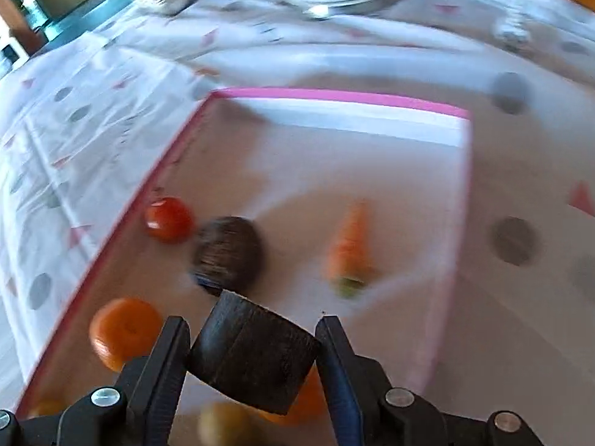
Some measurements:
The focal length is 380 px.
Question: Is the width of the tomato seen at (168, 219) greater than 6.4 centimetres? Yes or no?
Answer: no

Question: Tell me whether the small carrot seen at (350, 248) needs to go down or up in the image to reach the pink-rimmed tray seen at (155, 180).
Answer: up

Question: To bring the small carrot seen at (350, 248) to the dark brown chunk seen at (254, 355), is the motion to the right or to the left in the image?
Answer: left

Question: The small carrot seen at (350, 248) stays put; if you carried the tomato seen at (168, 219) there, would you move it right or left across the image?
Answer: right

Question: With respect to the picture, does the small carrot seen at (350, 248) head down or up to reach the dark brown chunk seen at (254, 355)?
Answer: down

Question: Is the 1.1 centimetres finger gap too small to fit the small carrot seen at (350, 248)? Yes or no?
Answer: yes

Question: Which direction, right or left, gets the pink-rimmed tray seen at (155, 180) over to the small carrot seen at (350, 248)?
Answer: right

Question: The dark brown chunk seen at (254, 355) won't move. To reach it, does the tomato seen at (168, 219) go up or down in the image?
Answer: down

